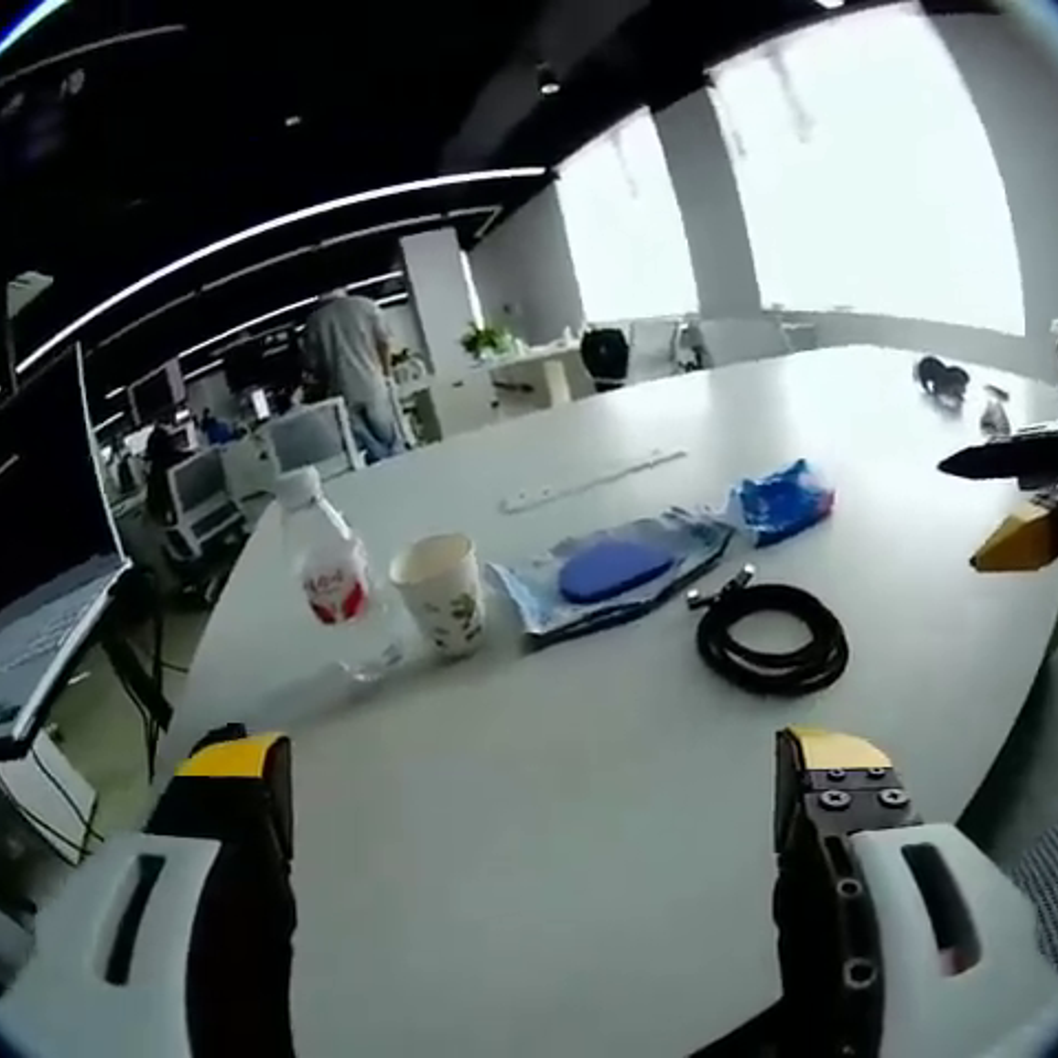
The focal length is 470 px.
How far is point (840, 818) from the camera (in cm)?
6.2
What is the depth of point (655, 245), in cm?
302.0
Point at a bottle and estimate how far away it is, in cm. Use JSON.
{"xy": [329, 563], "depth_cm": 31.6}
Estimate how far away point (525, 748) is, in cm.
27.1
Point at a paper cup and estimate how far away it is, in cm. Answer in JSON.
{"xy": [437, 583], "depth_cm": 33.1}
